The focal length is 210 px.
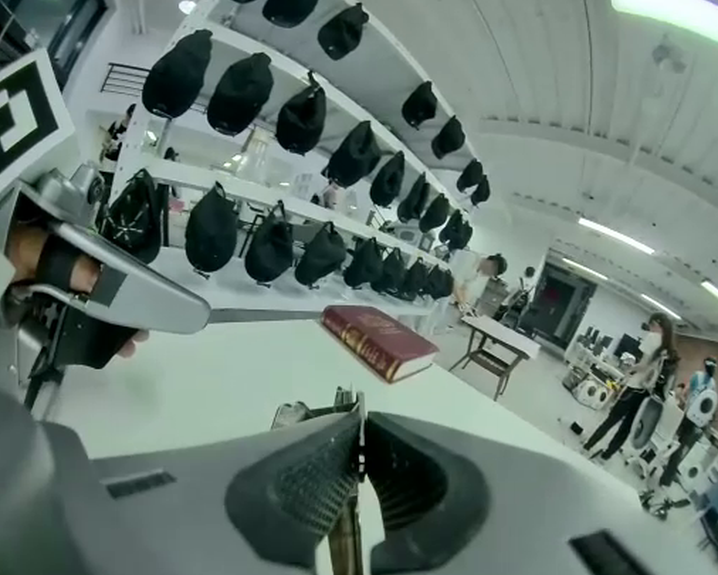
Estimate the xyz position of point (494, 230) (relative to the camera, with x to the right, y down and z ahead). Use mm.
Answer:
(2909, -1277, 4100)

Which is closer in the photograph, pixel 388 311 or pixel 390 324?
pixel 390 324

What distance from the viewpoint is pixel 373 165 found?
29.96 inches

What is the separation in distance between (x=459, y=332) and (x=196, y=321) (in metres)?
4.148

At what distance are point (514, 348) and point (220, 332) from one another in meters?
1.984

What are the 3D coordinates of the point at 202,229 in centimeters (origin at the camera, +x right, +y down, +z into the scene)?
(-40.1, -15.5, 47.6)

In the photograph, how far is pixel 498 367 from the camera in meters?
1.810

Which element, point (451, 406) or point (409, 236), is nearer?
point (451, 406)

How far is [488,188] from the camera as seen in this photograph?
1482 millimetres

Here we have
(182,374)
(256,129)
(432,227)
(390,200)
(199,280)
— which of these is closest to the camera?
(182,374)

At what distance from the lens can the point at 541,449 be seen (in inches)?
9.68

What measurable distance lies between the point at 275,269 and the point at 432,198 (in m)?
1.075

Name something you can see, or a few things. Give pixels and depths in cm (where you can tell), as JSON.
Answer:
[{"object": "clip", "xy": [327, 409]}, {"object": "dark red book", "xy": [379, 341], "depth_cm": 37.0}]

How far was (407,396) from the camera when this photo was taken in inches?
12.24

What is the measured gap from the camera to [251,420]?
18.5 centimetres

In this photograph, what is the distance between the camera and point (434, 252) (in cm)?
163.3

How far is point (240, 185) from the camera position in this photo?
571mm

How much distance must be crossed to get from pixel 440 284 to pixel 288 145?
4.276 ft
